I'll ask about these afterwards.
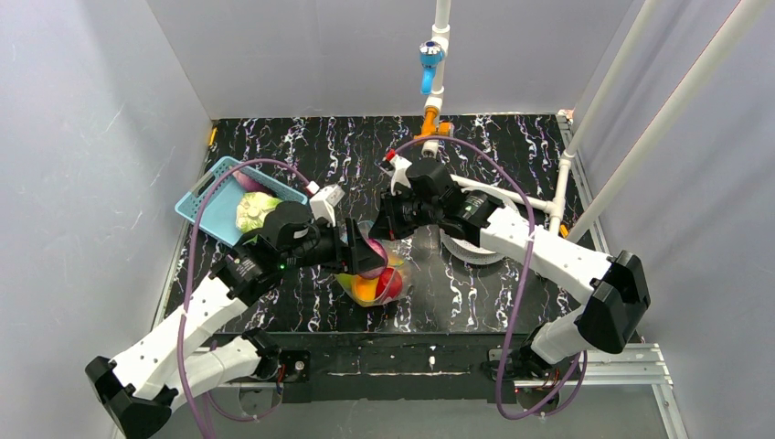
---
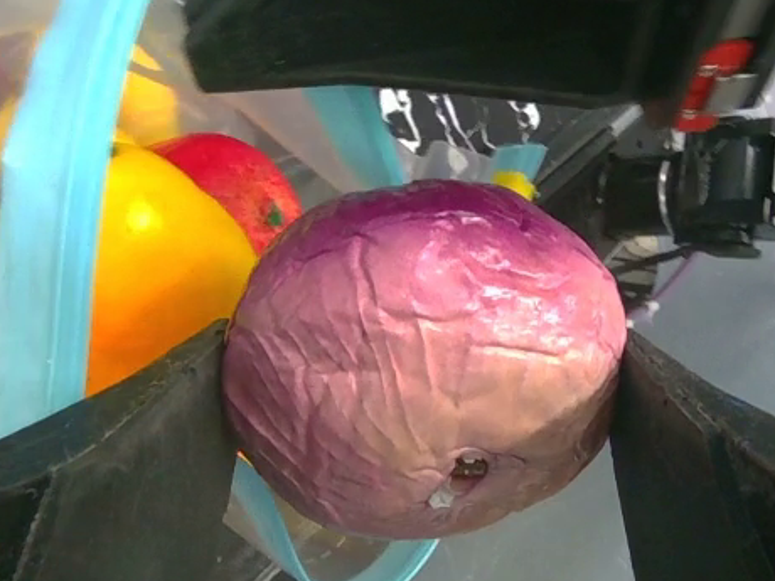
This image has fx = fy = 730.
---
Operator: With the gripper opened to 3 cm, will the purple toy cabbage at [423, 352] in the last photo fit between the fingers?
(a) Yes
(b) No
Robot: (b)
